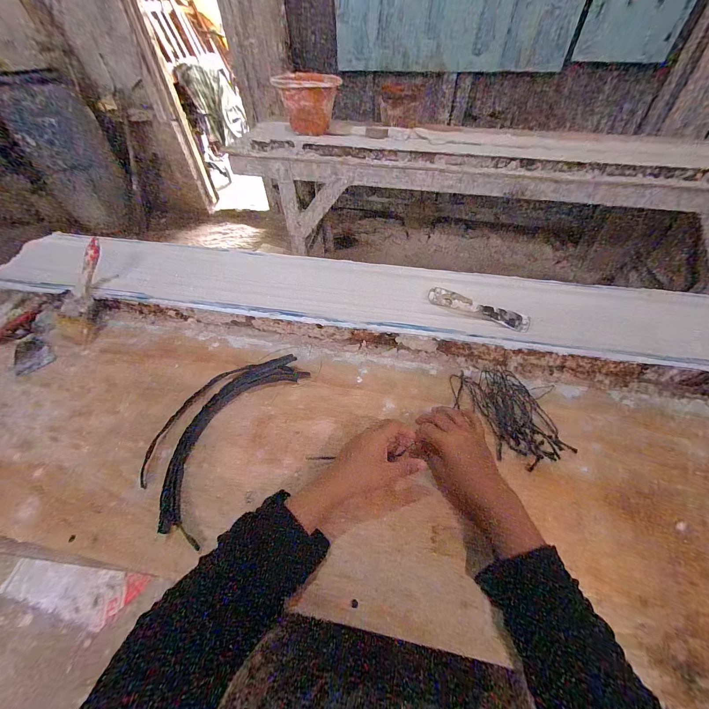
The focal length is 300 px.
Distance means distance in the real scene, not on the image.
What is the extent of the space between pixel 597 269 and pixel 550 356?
1.961 metres

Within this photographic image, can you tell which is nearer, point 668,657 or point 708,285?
point 668,657

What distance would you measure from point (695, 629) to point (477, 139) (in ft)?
4.901

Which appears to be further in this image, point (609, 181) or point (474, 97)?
point (474, 97)

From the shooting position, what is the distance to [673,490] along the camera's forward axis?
408 mm

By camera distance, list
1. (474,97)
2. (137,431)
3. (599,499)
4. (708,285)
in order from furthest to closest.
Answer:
(474,97) > (708,285) > (137,431) > (599,499)

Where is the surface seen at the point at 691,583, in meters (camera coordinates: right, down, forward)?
(0.382, 0.260, 0.339)

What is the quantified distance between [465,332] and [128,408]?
0.578 meters

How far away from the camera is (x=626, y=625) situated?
0.322 m

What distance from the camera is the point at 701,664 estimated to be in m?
0.302

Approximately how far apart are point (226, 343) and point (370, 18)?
6.691 ft

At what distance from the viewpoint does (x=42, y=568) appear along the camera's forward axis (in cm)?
95.7

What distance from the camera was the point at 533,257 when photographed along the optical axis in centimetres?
216.6

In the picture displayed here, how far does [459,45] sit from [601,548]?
2242mm

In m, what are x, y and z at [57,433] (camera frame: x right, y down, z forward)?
(-0.449, 0.119, 0.452)

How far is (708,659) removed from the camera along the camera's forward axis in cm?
30.4

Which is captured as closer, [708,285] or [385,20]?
[708,285]

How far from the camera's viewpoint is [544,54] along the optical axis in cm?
154.6

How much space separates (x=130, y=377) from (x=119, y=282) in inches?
8.93

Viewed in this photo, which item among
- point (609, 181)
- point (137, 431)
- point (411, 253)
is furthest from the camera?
point (411, 253)

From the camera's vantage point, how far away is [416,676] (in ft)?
1.015

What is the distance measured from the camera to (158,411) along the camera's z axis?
1.592 feet

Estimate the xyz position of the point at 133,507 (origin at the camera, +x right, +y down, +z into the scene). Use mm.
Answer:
(-286, 199, 387)
